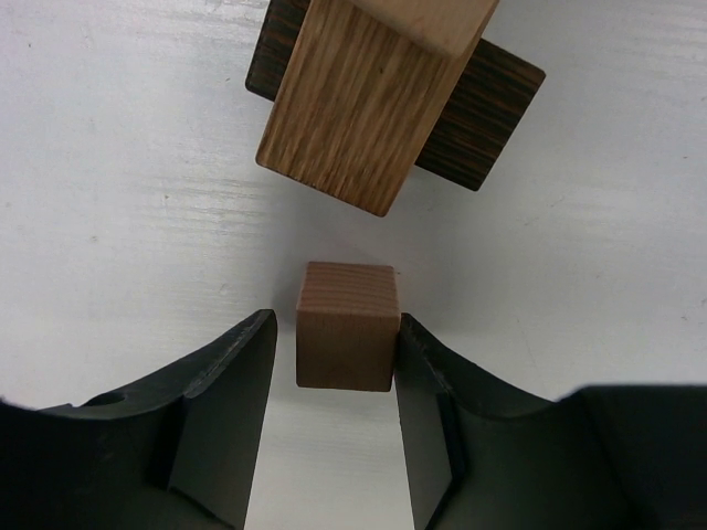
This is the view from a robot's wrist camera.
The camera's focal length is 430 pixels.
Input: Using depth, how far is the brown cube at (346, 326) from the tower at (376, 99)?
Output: 6.5 cm
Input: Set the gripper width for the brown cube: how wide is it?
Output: 3.0 cm
